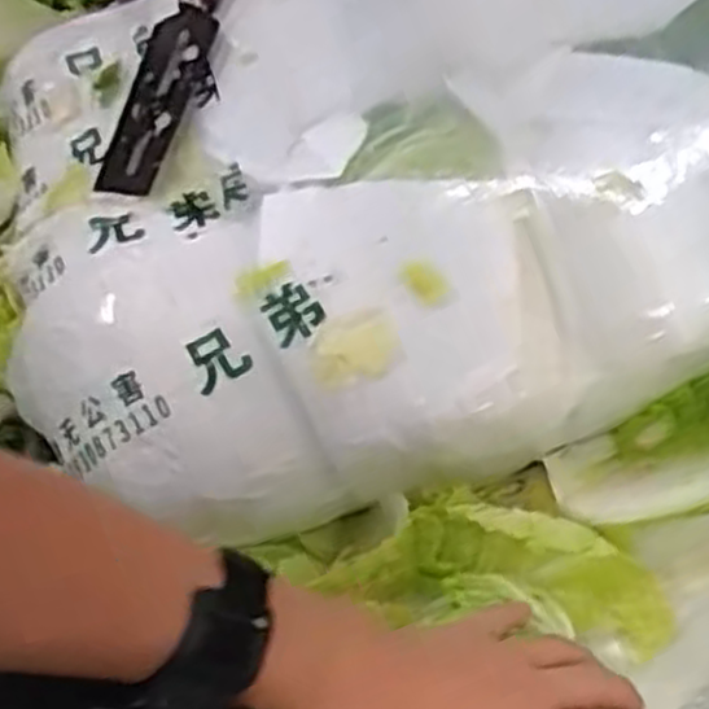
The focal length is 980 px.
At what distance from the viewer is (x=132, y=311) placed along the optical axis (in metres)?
0.62

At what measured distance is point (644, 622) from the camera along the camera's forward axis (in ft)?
1.93

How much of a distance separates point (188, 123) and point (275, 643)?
1.317 feet

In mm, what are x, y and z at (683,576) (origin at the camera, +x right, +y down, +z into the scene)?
(220, 148, 625)

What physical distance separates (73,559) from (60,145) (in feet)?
1.43

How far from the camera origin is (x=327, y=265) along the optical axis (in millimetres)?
616

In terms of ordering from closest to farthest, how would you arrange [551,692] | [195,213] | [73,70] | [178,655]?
[178,655] → [551,692] → [195,213] → [73,70]

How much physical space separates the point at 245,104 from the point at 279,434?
0.764 feet

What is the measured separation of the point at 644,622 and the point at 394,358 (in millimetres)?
229

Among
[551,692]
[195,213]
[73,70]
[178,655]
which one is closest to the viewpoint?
[178,655]

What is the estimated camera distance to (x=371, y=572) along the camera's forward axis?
0.60m

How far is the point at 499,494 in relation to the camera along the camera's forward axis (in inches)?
26.57

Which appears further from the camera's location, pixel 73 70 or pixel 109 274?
pixel 73 70

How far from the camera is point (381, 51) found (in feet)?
2.30

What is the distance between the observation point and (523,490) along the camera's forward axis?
67.3cm

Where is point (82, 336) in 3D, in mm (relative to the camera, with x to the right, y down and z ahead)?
(-165, -8, 621)

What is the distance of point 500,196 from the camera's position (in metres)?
0.64

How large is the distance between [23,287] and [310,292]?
0.676ft

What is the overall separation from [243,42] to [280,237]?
155mm

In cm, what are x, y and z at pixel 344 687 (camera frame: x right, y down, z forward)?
(-0.5, 14.3, 40.4)

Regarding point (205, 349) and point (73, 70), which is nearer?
point (205, 349)

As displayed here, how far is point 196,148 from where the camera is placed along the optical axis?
67.9 cm

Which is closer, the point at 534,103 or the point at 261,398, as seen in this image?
the point at 261,398
